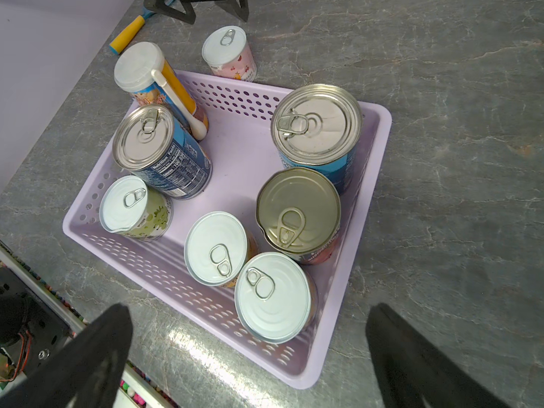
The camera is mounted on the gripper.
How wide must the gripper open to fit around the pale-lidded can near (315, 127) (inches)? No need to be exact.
3 inches

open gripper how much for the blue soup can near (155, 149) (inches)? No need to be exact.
3 inches

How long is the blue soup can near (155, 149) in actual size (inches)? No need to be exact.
5 inches

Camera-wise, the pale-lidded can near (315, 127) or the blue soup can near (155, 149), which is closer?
the pale-lidded can

